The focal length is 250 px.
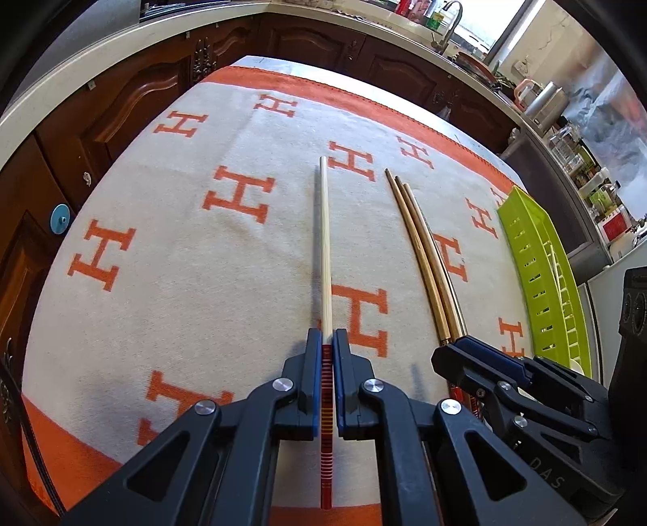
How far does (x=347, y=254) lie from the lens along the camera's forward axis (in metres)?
0.166

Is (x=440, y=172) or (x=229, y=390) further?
(x=440, y=172)

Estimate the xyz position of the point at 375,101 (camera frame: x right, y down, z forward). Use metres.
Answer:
(0.084, -0.273, 0.317)

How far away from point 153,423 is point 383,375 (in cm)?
13.3

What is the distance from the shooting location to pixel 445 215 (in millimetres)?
223

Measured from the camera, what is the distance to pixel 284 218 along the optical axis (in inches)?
6.44

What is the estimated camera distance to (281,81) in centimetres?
26.3

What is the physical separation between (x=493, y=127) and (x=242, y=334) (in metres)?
1.167

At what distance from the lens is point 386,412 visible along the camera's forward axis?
6.5cm

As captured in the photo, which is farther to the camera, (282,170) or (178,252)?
(282,170)

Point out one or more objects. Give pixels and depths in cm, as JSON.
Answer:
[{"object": "pale chopstick", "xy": [324, 243], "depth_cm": 15.7}, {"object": "blanket", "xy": [182, 283], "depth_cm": 12.5}]

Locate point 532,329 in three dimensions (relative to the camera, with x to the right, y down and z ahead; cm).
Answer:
(23.6, 6.1, 19.9)

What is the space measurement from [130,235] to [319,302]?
0.132m

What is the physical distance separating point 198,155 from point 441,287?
0.718 ft

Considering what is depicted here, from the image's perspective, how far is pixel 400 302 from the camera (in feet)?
0.531

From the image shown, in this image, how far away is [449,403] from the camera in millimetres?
65

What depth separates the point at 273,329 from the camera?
13.0 centimetres

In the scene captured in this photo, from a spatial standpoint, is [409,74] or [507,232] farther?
[409,74]
